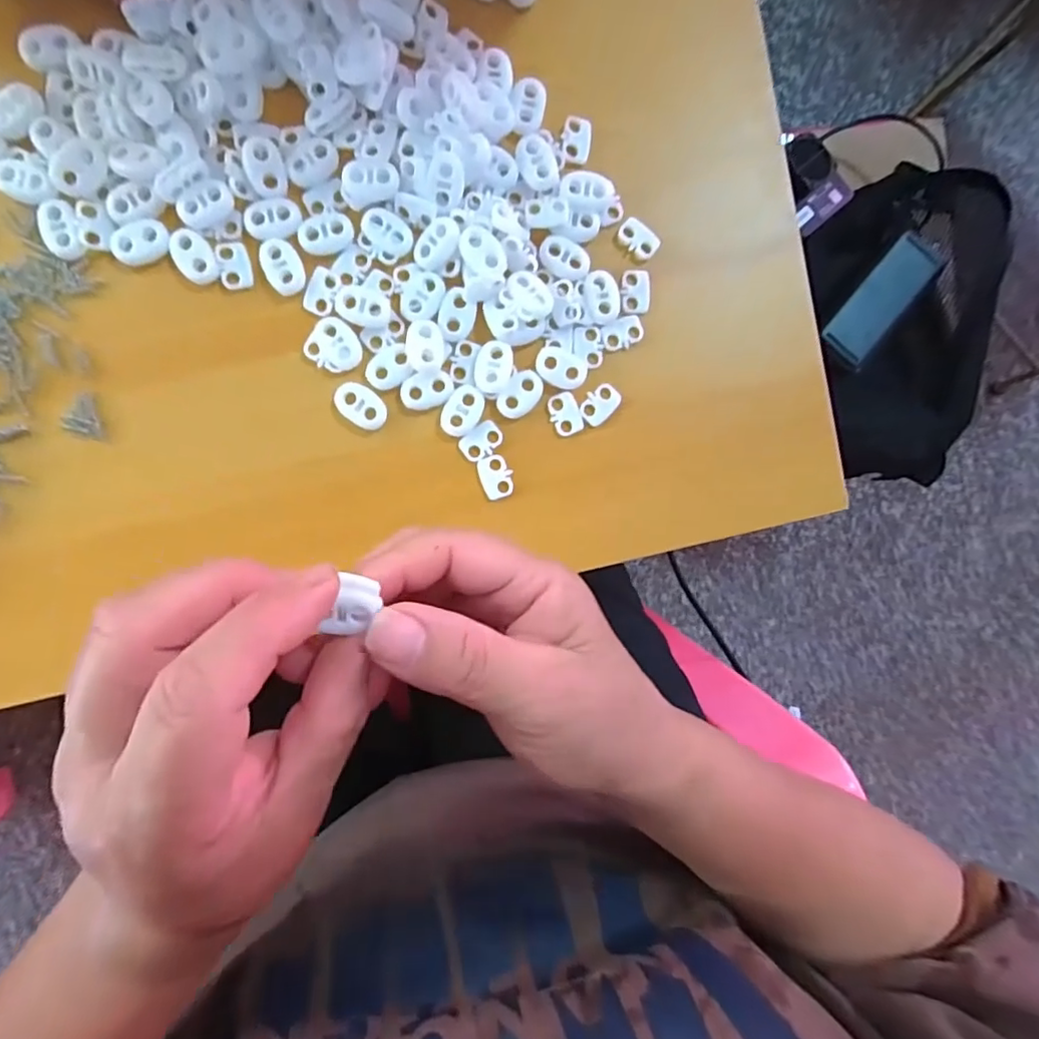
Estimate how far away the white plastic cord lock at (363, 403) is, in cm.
24.5
